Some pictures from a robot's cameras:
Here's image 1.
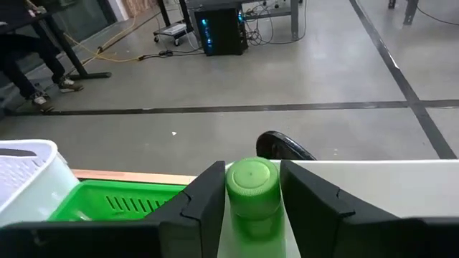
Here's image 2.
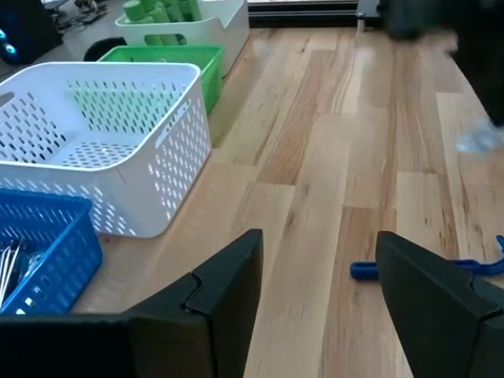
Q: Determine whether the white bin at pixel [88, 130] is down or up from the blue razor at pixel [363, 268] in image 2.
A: up
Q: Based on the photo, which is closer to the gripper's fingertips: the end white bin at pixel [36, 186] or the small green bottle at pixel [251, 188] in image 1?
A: the small green bottle
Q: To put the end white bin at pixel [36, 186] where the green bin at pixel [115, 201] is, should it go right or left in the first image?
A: right
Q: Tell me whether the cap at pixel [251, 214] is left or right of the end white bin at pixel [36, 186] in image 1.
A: right
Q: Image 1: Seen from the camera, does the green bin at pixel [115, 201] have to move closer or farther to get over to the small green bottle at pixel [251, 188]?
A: closer
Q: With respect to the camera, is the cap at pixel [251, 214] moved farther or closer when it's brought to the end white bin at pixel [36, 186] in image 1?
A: farther
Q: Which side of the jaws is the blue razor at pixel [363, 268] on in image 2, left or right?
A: right
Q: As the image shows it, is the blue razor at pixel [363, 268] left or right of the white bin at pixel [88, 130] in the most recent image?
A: right
